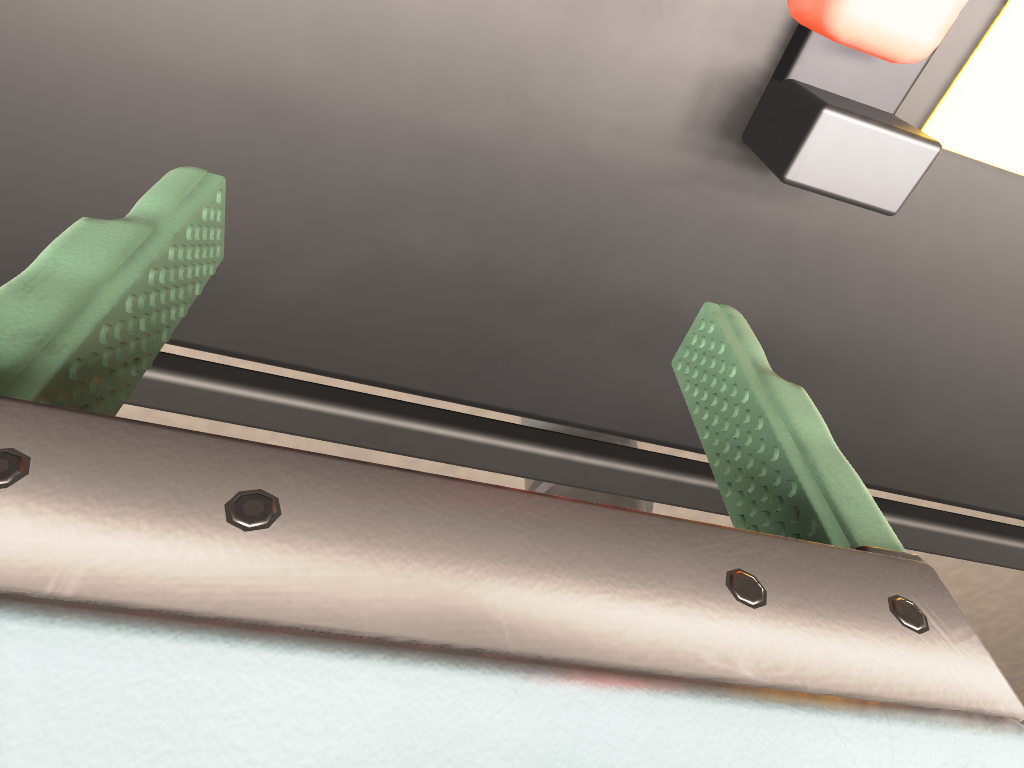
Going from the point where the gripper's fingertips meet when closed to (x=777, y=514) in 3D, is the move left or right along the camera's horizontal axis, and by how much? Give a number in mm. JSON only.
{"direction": "right", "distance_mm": 56}

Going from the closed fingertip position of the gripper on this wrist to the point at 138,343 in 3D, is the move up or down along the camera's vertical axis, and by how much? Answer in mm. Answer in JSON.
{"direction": "down", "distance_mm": 18}

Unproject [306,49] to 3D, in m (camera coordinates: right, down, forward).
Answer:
(-0.109, -0.177, 0.339)

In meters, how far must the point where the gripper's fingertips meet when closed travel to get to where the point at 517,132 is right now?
0.250

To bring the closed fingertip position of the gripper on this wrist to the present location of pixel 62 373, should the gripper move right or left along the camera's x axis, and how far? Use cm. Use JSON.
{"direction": "left", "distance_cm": 4.9}

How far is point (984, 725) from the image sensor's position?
6.3 centimetres

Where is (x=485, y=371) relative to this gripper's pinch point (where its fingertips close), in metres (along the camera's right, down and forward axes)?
(-0.011, 0.015, 0.327)

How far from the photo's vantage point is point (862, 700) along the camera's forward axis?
6.2 cm

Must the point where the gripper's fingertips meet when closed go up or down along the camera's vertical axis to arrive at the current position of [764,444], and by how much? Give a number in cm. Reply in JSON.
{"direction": "down", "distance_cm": 3.6}

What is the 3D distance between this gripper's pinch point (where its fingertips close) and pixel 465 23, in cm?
24.6

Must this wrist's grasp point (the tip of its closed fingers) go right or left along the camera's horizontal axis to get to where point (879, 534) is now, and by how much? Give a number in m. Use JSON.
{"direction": "right", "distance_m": 0.068}

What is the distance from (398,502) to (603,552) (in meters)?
0.022

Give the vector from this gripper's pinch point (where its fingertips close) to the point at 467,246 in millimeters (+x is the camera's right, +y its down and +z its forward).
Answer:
(-20, -64, 262)

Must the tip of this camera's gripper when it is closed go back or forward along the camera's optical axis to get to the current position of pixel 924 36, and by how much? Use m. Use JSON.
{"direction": "forward", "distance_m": 0.022}

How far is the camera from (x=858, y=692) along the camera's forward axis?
62 mm

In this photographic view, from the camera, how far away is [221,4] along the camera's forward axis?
0.325 meters

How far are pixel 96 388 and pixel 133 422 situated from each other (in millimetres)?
38

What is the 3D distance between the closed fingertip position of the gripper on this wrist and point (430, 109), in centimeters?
24.9

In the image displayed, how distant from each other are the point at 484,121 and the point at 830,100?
179 millimetres

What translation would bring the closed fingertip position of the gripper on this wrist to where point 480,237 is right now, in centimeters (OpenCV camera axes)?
(-1.1, -6.9, 25.9)
